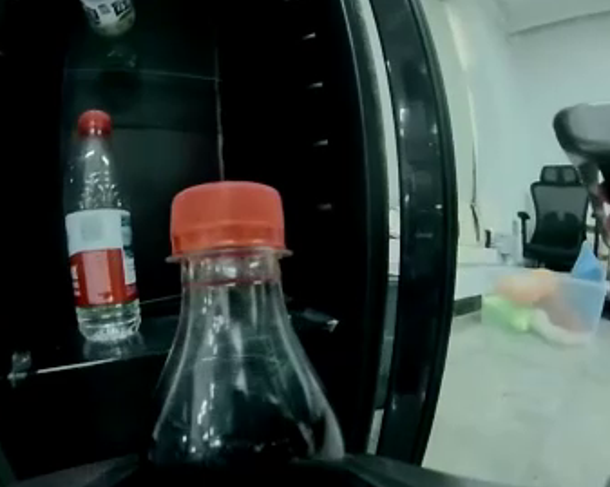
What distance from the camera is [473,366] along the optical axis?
806 mm

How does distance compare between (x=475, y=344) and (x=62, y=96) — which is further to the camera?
(x=475, y=344)

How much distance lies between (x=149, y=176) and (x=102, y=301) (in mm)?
295

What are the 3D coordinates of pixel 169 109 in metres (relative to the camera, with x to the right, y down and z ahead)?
(-0.226, -0.251, 0.446)

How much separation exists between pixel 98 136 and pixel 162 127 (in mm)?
251

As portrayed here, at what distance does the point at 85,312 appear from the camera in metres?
0.19

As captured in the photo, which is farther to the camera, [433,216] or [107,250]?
[433,216]

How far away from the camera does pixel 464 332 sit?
123.4 cm

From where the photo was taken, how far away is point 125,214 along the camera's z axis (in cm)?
22.6

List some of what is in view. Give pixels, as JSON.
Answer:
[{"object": "soda bottle", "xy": [238, 460]}]

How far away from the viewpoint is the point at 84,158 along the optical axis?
0.20 metres

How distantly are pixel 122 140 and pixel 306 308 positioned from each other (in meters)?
0.41

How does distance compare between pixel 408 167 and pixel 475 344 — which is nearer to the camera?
pixel 408 167

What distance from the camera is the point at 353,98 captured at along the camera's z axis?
280 mm

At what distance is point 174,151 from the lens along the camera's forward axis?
1.475ft

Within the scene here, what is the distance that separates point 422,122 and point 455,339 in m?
1.14

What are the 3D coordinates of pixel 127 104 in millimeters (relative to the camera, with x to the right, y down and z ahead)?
(-285, -258, 404)

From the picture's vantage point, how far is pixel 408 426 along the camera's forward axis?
22.7cm
